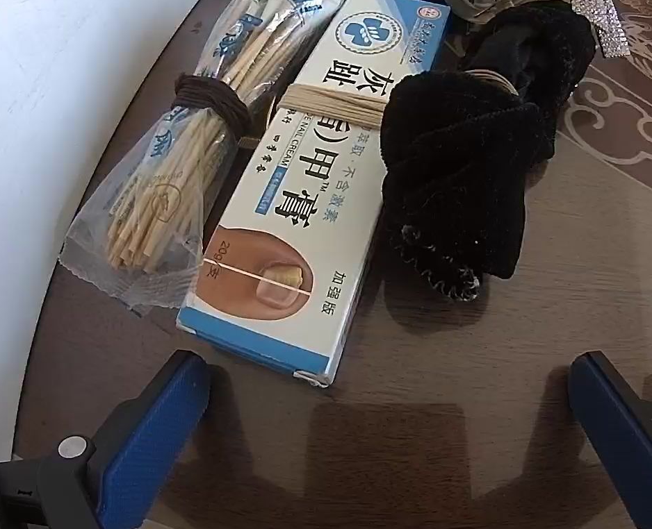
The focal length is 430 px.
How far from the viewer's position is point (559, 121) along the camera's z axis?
141mm

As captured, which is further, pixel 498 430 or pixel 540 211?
pixel 540 211

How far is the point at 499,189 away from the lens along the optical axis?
0.09m

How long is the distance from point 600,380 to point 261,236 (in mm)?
92

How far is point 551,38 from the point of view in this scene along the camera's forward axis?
0.11 meters

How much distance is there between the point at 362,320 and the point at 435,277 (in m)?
0.03

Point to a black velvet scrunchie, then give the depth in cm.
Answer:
(466, 162), 9.3 cm

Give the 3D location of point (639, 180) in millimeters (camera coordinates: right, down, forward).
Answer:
(116, -30, 126)

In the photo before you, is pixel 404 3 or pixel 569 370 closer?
pixel 569 370

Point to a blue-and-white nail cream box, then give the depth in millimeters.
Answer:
(313, 183), 113 millimeters

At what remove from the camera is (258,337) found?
3.89 inches

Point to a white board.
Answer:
[14, 86]

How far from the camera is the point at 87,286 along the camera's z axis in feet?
0.46

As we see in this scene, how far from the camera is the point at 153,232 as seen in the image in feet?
0.36

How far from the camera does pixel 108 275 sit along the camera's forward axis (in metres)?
0.11

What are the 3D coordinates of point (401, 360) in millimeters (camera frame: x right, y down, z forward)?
(20, 27, 116)

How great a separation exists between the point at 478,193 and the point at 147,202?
8.7cm

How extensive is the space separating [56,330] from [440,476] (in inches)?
5.35

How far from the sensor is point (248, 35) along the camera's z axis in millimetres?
126
